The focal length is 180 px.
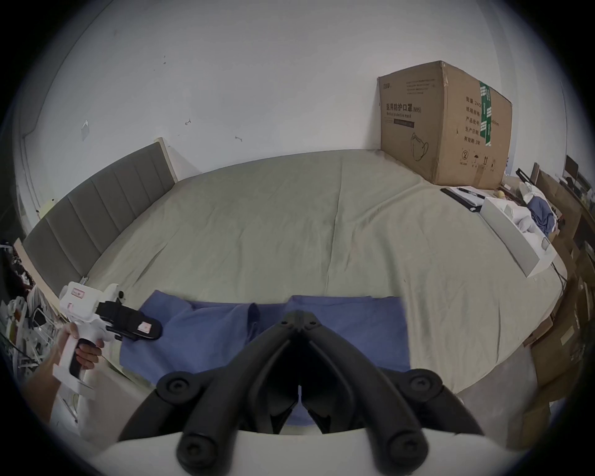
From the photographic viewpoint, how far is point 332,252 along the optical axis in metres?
0.333

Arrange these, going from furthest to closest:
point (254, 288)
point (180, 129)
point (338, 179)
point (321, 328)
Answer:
point (180, 129) → point (338, 179) → point (254, 288) → point (321, 328)

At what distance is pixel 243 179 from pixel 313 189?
0.384 m

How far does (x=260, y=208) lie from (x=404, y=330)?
0.466m

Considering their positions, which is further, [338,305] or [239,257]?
[239,257]

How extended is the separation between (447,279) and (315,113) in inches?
42.17

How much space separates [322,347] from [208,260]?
36.2cm

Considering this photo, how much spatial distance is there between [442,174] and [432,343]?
0.646 metres

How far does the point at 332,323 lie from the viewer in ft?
0.699

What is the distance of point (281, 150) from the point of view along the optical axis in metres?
1.047

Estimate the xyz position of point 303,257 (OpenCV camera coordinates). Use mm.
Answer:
(12, 36, 336)

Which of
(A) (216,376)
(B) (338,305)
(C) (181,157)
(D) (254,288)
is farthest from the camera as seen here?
(C) (181,157)

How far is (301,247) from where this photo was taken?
359mm

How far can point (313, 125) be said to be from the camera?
942mm

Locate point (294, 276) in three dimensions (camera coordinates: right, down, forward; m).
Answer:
(-0.005, 0.066, 0.303)

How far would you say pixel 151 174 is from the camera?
2.747ft

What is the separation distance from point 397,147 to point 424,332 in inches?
36.79

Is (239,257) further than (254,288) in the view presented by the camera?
Yes

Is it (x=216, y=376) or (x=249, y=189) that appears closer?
(x=216, y=376)

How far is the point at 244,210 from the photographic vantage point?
1.697ft

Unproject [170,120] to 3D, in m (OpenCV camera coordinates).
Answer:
(-0.885, -0.826, 0.840)

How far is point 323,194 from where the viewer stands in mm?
526

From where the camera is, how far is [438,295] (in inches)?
8.77
